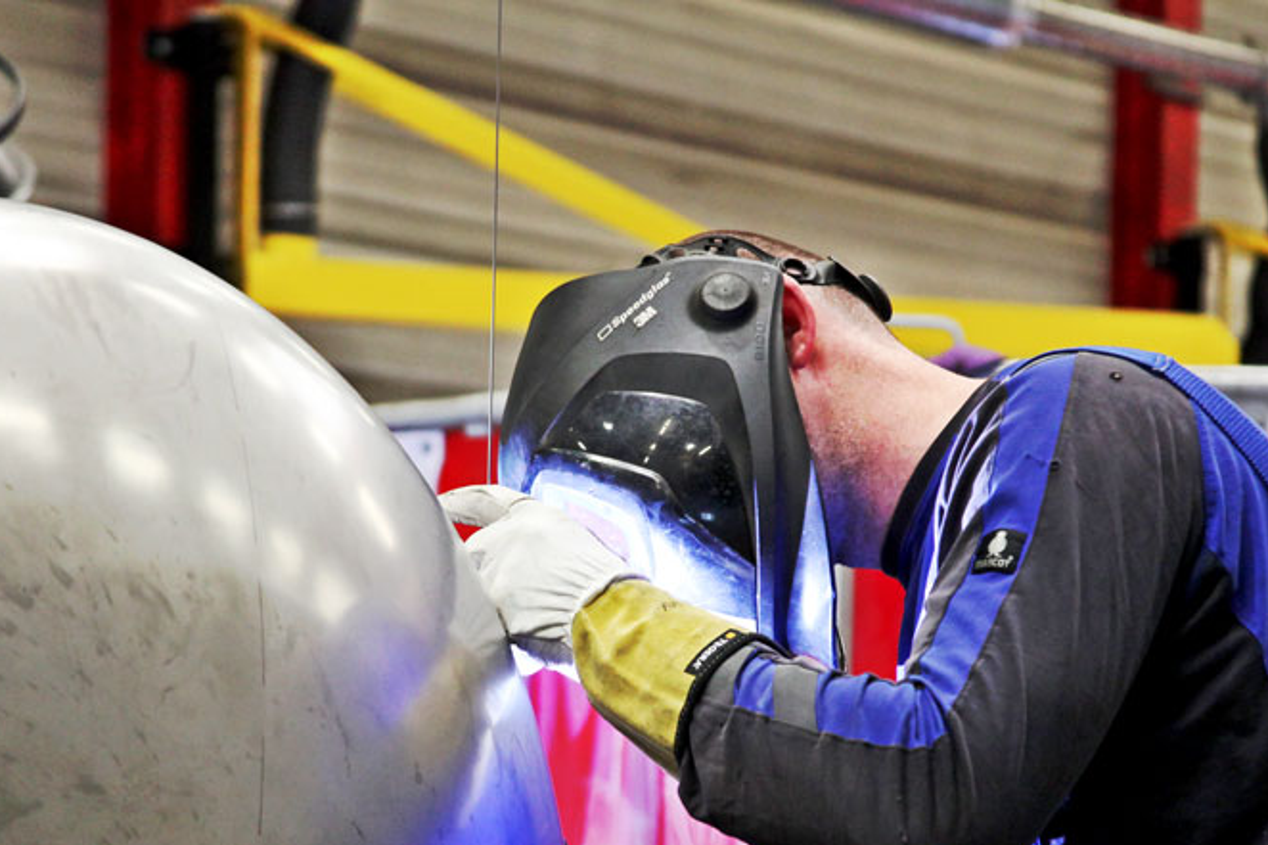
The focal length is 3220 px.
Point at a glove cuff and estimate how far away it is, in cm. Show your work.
Pixel: (648, 660)
Edge pixels: (634, 579), (667, 771)
Apparent size = sqrt((667 - 634)^2 + (771 - 579)^2) = 195 px
Real size ≈ 12.3 cm
Depth = focal length * real size / apparent size = 3220 * 12.3 / 195 = 203.1 cm
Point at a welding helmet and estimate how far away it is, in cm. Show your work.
Pixel: (686, 430)
Edge pixels: (610, 273), (793, 652)
Apparent size = sqrt((793 - 610)^2 + (652 - 273)^2) = 421 px
Real size ≈ 28.9 cm
Depth = focal length * real size / apparent size = 3220 * 28.9 / 421 = 221.0 cm
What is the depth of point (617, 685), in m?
2.04
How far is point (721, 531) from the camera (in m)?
2.19
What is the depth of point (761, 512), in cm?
218.5
